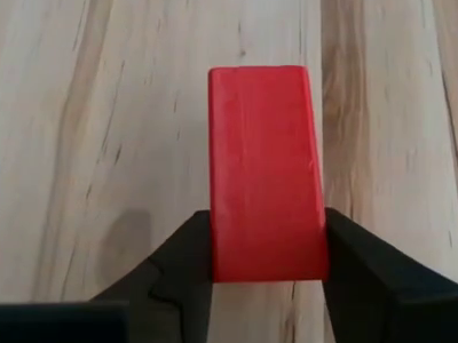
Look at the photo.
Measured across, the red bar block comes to 0.028 m.
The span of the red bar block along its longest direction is 0.059 m.
